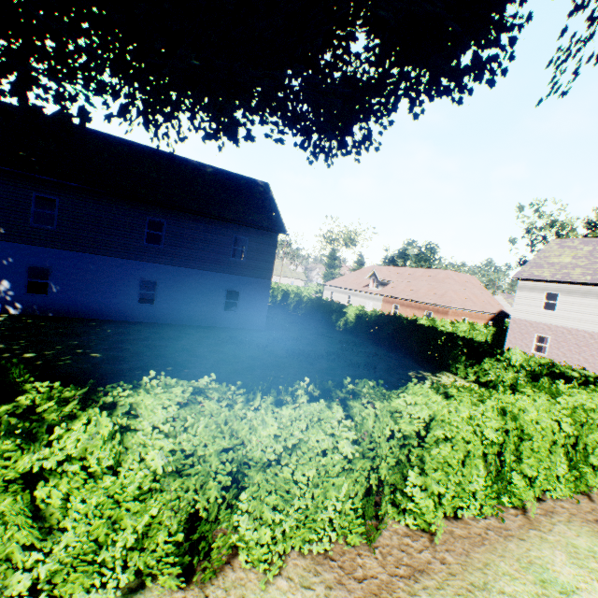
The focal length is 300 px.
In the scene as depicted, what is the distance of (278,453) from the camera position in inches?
154

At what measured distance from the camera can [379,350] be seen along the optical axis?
20.2 meters

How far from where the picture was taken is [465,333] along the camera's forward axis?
1074 inches

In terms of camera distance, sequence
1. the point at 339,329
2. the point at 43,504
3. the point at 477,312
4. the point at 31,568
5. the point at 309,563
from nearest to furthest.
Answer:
the point at 43,504
the point at 31,568
the point at 309,563
the point at 339,329
the point at 477,312

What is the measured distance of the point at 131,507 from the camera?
3.29m

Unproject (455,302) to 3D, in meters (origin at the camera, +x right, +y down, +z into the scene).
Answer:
(16.90, 0.35, 32.28)

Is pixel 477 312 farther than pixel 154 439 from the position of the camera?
Yes

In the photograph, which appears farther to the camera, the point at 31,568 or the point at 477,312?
the point at 477,312

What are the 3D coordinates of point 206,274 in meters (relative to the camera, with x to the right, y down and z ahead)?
(-5.81, -1.56, 18.86)

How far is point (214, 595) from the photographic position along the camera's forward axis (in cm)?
372

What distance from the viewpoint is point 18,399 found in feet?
11.0

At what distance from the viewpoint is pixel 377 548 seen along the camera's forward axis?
4.77 metres

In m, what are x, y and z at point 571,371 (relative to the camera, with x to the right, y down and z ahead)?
(10.80, 2.87, 11.86)

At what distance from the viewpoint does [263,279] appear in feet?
67.7

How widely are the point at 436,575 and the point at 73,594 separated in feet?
15.6

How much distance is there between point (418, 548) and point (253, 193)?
72.2 feet

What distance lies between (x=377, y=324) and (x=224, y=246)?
41.6 feet

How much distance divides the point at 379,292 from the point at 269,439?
38.9m

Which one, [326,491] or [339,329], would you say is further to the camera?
[339,329]

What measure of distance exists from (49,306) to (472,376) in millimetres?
22332

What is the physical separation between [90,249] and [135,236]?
228cm

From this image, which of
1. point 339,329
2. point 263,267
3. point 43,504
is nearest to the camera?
point 43,504

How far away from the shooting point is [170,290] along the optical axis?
18031 mm
